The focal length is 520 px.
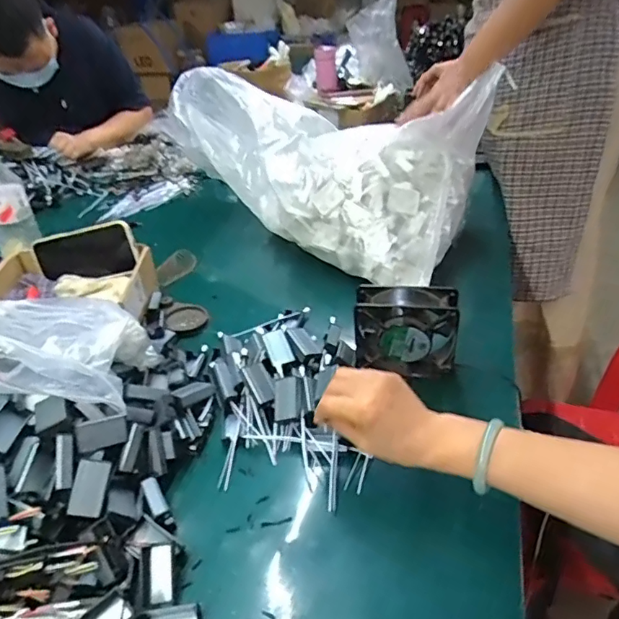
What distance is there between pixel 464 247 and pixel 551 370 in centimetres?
47.1

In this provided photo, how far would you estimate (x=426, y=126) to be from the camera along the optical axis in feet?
2.670

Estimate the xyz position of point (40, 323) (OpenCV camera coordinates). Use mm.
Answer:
(-306, 16, 594)

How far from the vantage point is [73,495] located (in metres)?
0.484

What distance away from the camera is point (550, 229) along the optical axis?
41.19 inches

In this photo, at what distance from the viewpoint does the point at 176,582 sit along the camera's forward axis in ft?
1.518

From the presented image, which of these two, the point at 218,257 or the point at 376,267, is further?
the point at 218,257

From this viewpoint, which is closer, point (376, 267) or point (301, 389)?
point (301, 389)

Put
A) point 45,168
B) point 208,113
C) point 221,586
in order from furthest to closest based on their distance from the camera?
point 45,168 > point 208,113 > point 221,586

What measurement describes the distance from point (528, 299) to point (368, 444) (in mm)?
756

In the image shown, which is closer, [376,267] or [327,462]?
[327,462]

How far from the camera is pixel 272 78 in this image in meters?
1.650

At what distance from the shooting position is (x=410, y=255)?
81.3 centimetres

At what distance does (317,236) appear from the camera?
844 millimetres

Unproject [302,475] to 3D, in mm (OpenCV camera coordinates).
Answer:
(-7, 177, 555)

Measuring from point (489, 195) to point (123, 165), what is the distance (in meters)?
0.921

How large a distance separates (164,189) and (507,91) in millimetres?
771

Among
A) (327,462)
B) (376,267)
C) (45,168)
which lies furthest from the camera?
(45,168)

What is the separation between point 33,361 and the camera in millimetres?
480

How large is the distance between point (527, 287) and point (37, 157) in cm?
112.4

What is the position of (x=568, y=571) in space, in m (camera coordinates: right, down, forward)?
(0.364, 0.367, 0.733)

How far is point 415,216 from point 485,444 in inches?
17.08

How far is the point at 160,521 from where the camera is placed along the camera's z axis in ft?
1.638
